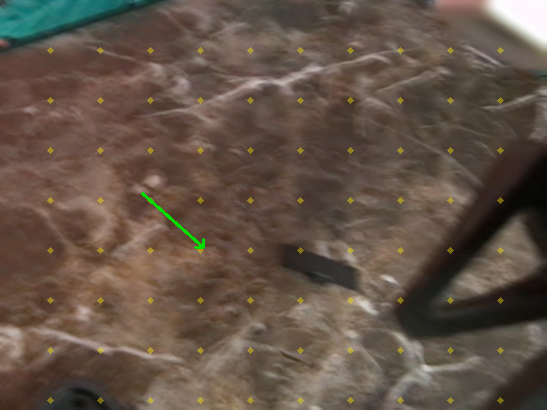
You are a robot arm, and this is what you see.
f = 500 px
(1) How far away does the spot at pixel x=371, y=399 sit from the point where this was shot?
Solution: 0.314m
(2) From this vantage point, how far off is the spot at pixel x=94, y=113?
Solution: 0.376m
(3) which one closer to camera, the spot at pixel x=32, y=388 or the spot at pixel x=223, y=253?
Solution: the spot at pixel x=32, y=388
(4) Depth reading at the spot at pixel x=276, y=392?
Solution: 0.295m
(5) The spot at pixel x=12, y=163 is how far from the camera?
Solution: 0.324m
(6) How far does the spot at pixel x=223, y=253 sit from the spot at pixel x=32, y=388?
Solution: 0.143m
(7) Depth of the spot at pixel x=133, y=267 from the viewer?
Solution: 0.311m
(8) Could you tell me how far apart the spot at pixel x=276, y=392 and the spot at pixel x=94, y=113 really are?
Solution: 0.235m
